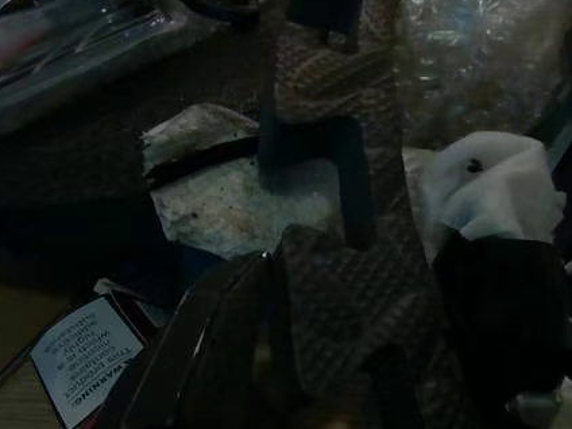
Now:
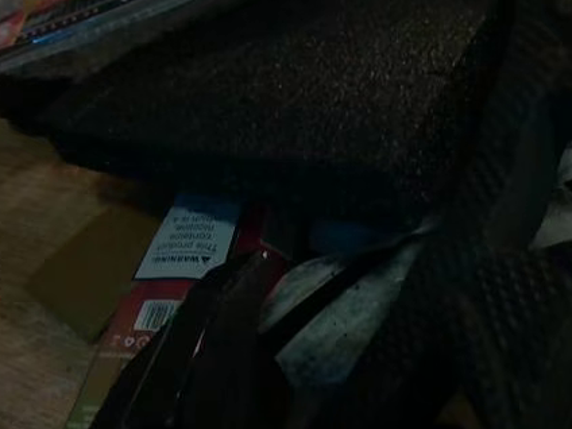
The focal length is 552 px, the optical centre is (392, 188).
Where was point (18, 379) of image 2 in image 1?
out of view
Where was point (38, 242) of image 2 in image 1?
out of view
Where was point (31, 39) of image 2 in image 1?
out of view
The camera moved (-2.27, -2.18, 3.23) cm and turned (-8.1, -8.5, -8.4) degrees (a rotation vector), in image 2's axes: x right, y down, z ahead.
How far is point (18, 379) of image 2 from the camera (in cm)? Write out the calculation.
In image 1: out of view, so can't triangulate
Estimated depth ≈ 15.8 cm
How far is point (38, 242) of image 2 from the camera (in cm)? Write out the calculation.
In image 1: out of view, so can't triangulate
Estimated depth ≈ 19.5 cm
